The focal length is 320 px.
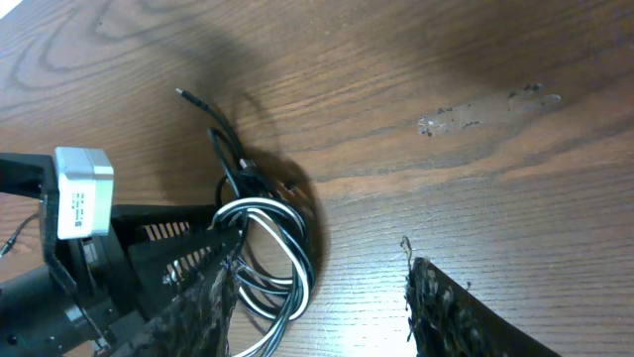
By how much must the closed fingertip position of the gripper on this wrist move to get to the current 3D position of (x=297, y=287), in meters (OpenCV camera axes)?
(-0.012, 0.050, 0.154)

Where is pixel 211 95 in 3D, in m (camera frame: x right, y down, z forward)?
(-0.097, -0.077, 0.305)

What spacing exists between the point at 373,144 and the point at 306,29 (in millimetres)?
110

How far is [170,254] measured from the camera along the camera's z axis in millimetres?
212

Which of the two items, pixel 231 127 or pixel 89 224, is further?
pixel 231 127

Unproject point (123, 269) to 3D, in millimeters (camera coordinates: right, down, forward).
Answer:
(-113, 55, 189)

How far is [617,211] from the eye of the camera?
0.586 feet

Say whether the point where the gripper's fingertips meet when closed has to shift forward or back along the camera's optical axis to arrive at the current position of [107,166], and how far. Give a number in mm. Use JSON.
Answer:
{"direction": "forward", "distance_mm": 85}

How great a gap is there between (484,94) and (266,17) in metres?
0.186

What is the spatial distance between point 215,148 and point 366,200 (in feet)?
0.477

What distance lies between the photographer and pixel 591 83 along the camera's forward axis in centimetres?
18.2

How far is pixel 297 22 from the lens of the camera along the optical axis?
26.4 cm

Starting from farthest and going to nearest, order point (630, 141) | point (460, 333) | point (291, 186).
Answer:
point (291, 186) > point (630, 141) > point (460, 333)

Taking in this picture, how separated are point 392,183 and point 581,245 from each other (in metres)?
0.115

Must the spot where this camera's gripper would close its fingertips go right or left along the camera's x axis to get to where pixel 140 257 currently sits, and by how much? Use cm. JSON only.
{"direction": "left", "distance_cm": 10.7}

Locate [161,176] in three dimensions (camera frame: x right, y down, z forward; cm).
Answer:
(-15.9, -0.1, 33.7)

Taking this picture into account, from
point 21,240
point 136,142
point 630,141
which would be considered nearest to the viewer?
point 630,141

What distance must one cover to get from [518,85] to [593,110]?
0.041 metres

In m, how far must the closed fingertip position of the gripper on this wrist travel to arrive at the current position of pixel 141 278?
0.148

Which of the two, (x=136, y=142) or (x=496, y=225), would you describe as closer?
(x=496, y=225)

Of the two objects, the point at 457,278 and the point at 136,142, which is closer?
the point at 457,278

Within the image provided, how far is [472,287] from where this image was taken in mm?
211

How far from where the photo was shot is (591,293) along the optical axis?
0.184m

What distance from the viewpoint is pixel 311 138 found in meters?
0.260

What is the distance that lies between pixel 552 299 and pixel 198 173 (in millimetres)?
295

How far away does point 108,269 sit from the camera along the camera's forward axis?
0.605ft

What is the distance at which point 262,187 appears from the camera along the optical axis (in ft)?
0.885
